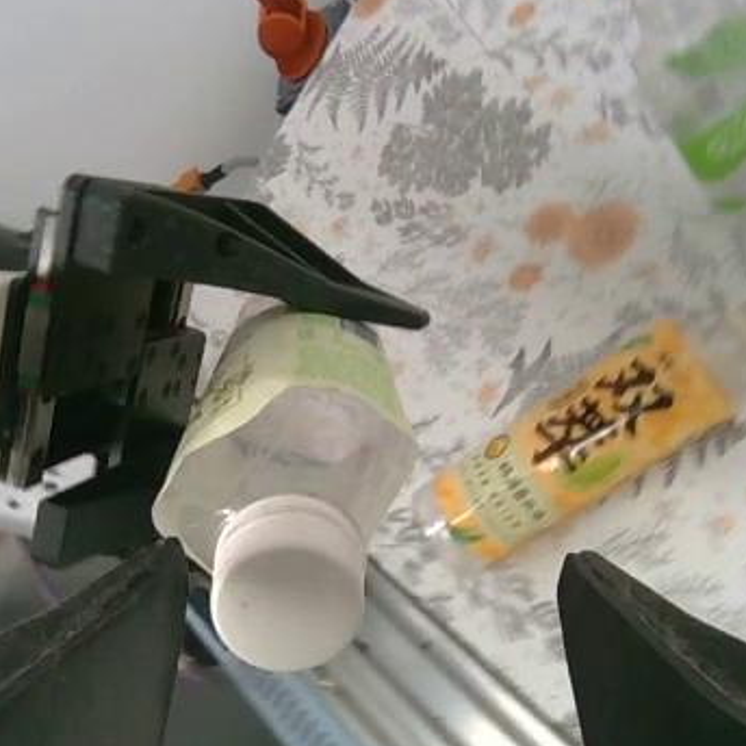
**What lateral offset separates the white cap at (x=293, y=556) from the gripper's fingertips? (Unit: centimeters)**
Taken left-right from the claw, the white cap at (x=293, y=556) is located 1.5 cm to the left.

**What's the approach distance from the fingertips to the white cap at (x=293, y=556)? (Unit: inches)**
Only counting the approach direction, the white cap at (x=293, y=556) is forward of the fingertip plane by 0.3 in.

